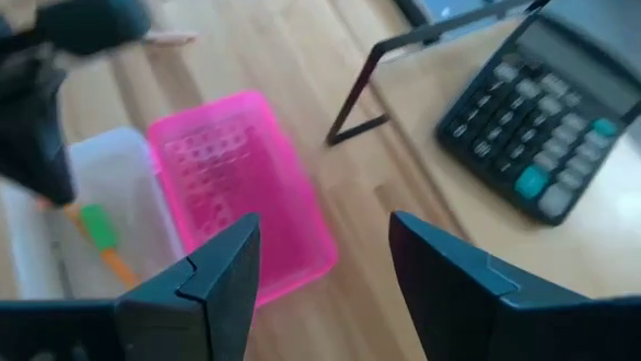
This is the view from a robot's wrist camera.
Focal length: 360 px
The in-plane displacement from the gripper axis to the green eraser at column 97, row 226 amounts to 8.3 inches to the left and 4.9 inches down.
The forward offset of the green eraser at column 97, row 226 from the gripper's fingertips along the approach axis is 8.4 inches.
